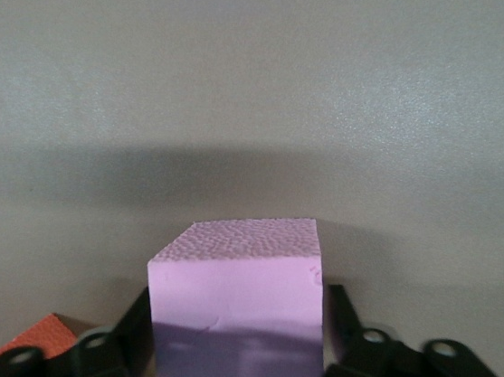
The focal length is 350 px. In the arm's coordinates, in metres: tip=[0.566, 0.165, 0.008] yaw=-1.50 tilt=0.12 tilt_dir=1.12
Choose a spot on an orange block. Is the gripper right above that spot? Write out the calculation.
Orange block: pixel (50, 334)
Where the gripper would land: (244, 296)
Gap right in the image ≈ -0.103 m
Gap up in the image ≈ -0.025 m
Image right, in the arm's axes = (cos(yaw), sin(yaw)) = (cos(-1.50), sin(-1.50)) = (0.071, -0.997)
Image up, in the arm's axes = (-sin(yaw), cos(yaw)) = (0.997, 0.071)
Move = gap right * image right + gap up * image up = -0.103 * (0.071, -0.997) + (-0.025) * (0.997, 0.071) = (-0.032, 0.101) m
Goal = tip + move = (0.566, 0.165) + (-0.032, 0.101) = (0.534, 0.266) m
Distance to move = sqrt((-0.032)^2 + 0.101^2) = 0.106 m
Lined up (within 0.02 m)? 0.106 >= 0.02, so no
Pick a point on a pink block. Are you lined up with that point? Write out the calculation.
Pink block: pixel (236, 284)
Where the gripper would land: (244, 296)
Gap right in the image ≈ 0.005 m, ignoring height (the point only appears left of the landing spot because of the viewpoint)
Gap up in the image ≈ 0.024 m
Image right, in the arm's axes = (cos(yaw), sin(yaw)) = (cos(-1.50), sin(-1.50)) = (0.071, -0.997)
Image up, in the arm's axes = (-sin(yaw), cos(yaw)) = (0.997, 0.071)
Move = gap right * image right + gap up * image up = 0.005 * (0.071, -0.997) + 0.024 * (0.997, 0.071) = (0.024, -0.003) m
Goal = tip + move = (0.566, 0.165) + (0.024, -0.003) = (0.590, 0.162) m
Distance to move = sqrt(0.024^2 + (-0.003)^2) = 0.024 m
Lined up (within 0.02 m)? 0.024 >= 0.02, so no
